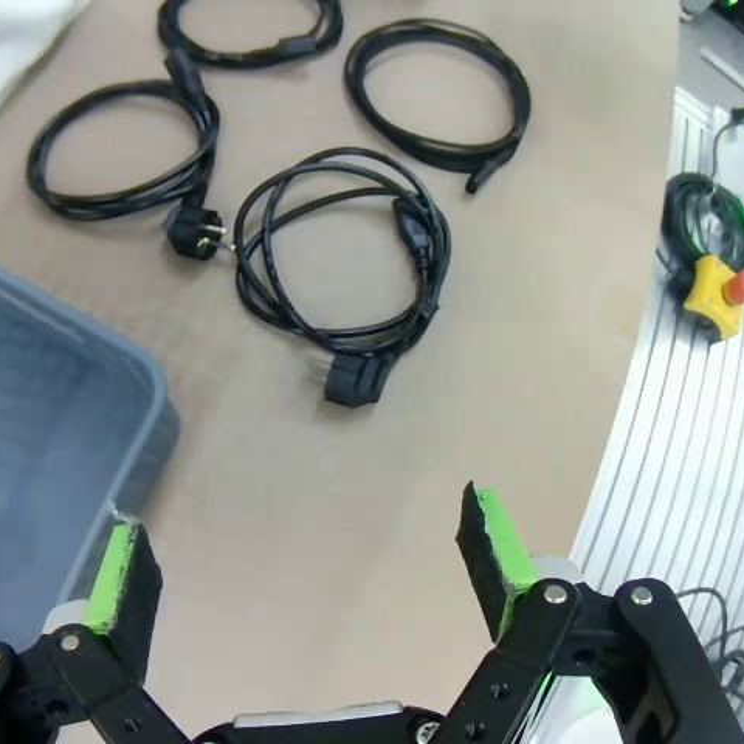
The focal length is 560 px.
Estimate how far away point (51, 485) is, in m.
0.363
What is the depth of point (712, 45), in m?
1.225
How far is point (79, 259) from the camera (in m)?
0.396
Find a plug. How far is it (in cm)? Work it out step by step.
Position in the image: (194, 228)
Edges: (171, 244), (221, 219)
Apparent size = √((221 - 171)² + (244 - 219)²) = 56 px
Actual size ≈ 4.0 cm
Depth = focal length × actual size / apparent size = 560 × 4.0 / 56 = 40.0 cm
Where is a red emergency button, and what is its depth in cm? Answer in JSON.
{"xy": [741, 290], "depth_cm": 50.8}
